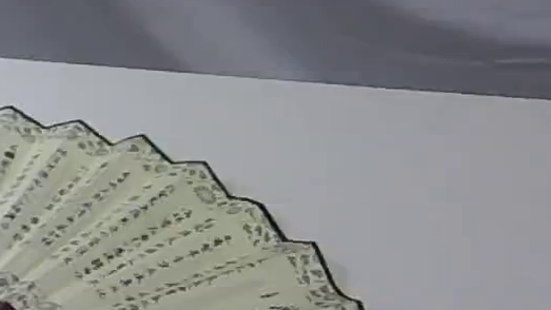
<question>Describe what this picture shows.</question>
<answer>An open, pale yellow-green folding fan with a dark zigzag edge and rows of dark writing lies against a plain white surface, with a grey area beyond it.</answer>
<question>How far apart, point to point, are the spot at (518,234) and the surface at (162,290), in centimeters? Use a full sentence.</question>
<answer>The real-world distance between the spot at (518,234) and the surface at (162,290) is approximately 26.7 centimeters.</answer>
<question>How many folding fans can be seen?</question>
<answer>One</answer>
<question>Out of the spot at (518,234) and the surface at (69,256), which is closer in? Use a full sentence.</question>
<answer>Between the surface at (69,256) and the spot at (518,234), the nearer to the camera turns out to be the surface at (69,256).</answer>
<question>Which object lies further away from the lens, the surface at (414,129) or the surface at (157,20)? Use a full sentence.</question>
<answer>When the surface at (414,129) and the surface at (157,20) are compared by camera distance, the farther is the surface at (157,20).</answer>
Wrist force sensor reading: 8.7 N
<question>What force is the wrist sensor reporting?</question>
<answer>8.7 N</answer>
